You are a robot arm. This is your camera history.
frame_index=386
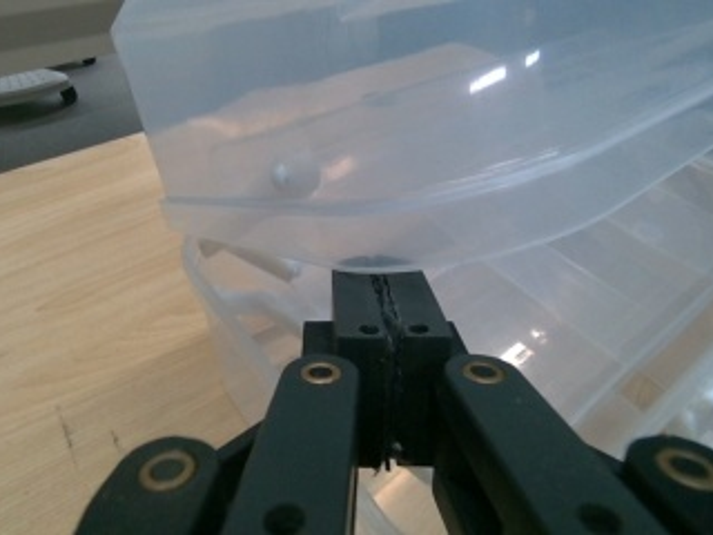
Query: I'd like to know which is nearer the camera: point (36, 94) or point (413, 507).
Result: The nearer one is point (413, 507).
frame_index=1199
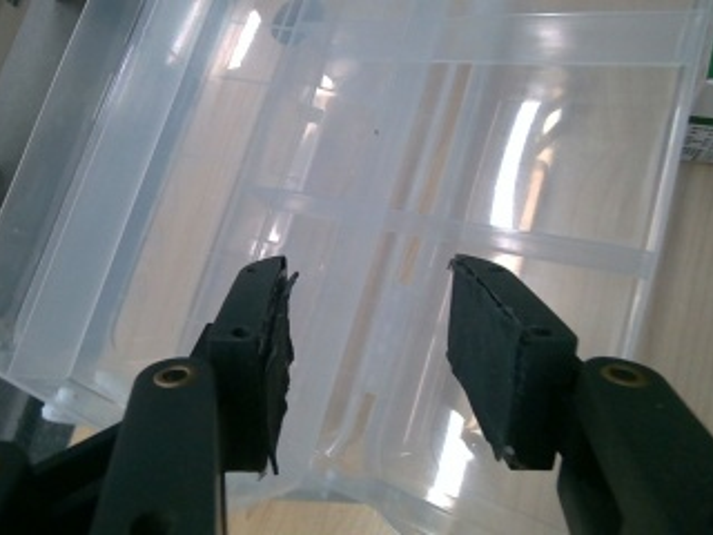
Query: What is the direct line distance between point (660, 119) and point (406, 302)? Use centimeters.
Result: Roughly 18.6 centimetres in a straight line.
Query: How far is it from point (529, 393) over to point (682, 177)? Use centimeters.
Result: Estimated: 27.2 centimetres.
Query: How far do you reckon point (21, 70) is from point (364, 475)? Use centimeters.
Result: 194.0 centimetres
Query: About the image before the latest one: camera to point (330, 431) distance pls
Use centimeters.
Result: Roughly 6.1 centimetres from the viewpoint.
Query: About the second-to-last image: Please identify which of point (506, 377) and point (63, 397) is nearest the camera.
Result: Point (506, 377) is nearer.
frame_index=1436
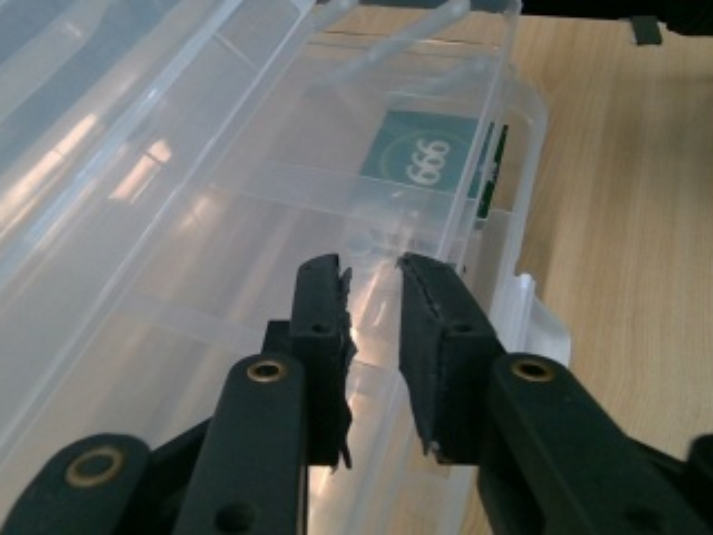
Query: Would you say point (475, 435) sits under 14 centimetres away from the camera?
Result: Yes.
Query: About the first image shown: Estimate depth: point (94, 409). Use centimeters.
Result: Point (94, 409) sits about 26.0 centimetres away.
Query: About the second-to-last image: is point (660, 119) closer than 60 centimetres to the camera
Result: Yes.
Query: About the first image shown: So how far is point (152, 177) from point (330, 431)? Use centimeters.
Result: roughly 41.2 centimetres
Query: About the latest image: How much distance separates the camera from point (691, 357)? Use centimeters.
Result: The camera is 28.1 centimetres from point (691, 357).
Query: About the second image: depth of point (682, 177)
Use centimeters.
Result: About 28.7 centimetres from the camera.
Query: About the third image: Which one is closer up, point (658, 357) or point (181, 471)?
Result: I'd say point (181, 471).
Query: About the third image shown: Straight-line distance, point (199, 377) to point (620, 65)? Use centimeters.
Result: I'd say 42.8 centimetres.
